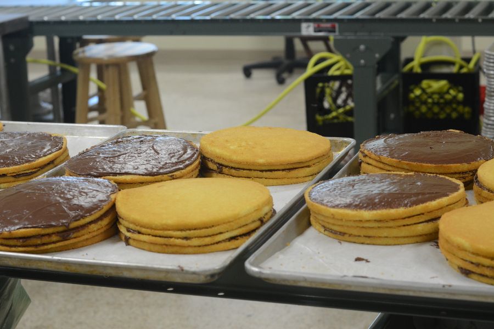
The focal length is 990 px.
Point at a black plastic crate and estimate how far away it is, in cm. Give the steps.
Location: (441, 102)
Edges: (402, 100), (479, 101)
Apparent span = sqrt((479 - 402)^2 + (101 - 100)^2) = 77 px
True span: about 31.8 cm
Depth = focal length * true span / apparent span = 990 * 31.8 / 77 = 408.9 cm
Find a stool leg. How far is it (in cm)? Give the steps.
Location: (151, 92)
Edges: (143, 58), (160, 128)
Apparent span = sqrt((160 - 143)^2 + (128 - 58)^2) = 72 px
True span: about 32.6 cm
Depth = focal length * true span / apparent span = 990 * 32.6 / 72 = 448.2 cm
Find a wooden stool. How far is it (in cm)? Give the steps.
Location: (119, 83)
Edges: (89, 45), (157, 128)
Apparent span = sqrt((157 - 89)^2 + (128 - 45)^2) = 107 px
True span: about 47.3 cm
Depth = focal length * true span / apparent span = 990 * 47.3 / 107 = 437.6 cm
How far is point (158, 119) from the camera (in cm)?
454.1
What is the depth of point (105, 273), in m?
2.316
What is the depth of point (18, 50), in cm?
403.4
